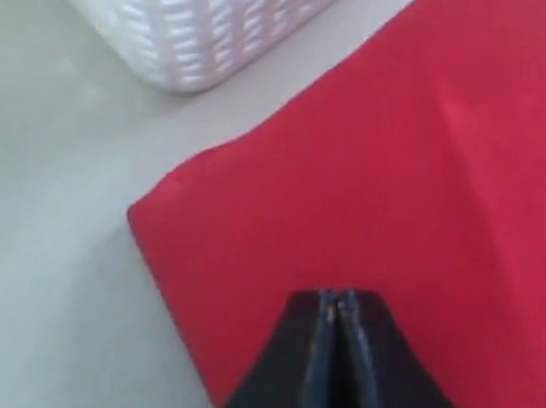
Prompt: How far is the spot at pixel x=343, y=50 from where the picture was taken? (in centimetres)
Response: The camera is 21.4 centimetres from the spot at pixel x=343, y=50.

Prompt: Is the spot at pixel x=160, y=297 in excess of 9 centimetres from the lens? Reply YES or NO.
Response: YES

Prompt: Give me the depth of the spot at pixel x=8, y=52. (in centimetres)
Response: Roughly 20.9 centimetres.

